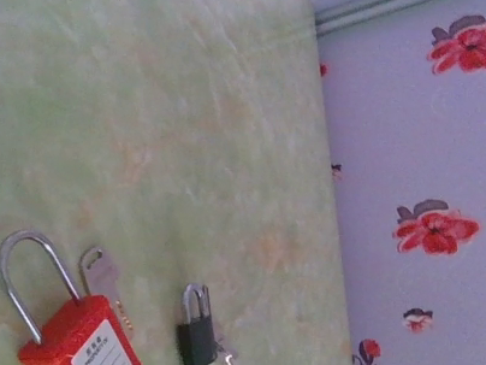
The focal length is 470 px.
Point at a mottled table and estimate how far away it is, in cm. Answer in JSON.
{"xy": [12, 83], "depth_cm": 19.7}
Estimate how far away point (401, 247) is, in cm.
73.5
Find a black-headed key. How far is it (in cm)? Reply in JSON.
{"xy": [197, 343], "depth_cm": 28.5}
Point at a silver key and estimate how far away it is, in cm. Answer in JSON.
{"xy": [100, 272], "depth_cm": 23.0}
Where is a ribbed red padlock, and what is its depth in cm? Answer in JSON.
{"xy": [79, 364], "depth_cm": 18.5}
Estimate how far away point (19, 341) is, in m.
0.185
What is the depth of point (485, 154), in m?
0.686
